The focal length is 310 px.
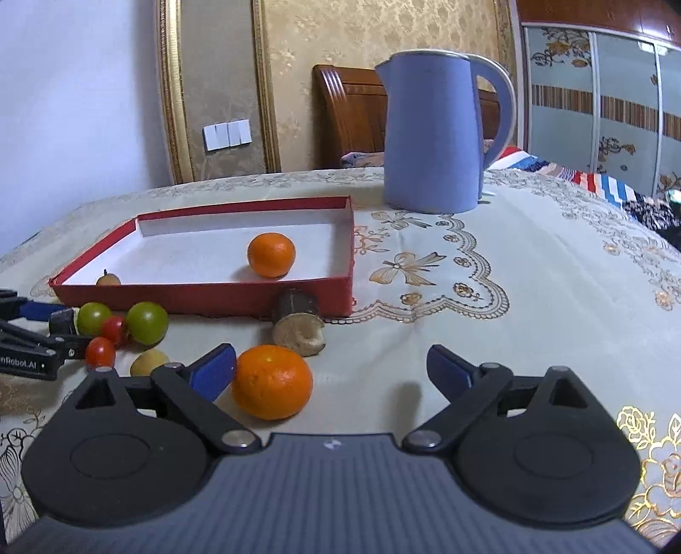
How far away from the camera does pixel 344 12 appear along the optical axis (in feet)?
3.759

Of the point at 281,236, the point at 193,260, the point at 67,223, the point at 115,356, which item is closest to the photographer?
the point at 115,356

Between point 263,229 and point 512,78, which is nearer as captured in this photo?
point 263,229

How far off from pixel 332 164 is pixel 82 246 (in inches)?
42.22

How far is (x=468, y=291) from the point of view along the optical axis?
24.9 centimetres

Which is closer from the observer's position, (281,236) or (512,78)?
(281,236)

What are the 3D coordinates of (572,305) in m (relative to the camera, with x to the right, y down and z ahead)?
(0.208, 0.031, 0.216)

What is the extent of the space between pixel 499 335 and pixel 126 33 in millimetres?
1329

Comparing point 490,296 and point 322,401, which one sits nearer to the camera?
point 322,401

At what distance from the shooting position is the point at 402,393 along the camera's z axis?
167mm

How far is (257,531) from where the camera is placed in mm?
34

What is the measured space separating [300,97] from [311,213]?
104.3cm

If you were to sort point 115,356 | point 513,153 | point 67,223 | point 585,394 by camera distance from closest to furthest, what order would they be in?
point 585,394, point 115,356, point 67,223, point 513,153

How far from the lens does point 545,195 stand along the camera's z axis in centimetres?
49.0

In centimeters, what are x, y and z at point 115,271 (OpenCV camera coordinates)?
(-27.1, 0.2, 33.1)

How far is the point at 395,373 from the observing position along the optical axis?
180mm

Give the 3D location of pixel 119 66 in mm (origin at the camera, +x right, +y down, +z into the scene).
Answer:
(-742, -711, 752)

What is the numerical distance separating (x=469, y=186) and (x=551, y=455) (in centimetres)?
43.5

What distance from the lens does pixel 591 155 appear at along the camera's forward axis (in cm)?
229.7

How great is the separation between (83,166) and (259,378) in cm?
112.2

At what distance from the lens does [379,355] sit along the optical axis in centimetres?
19.7

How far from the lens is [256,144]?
1.121m

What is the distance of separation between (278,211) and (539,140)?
363.8 cm
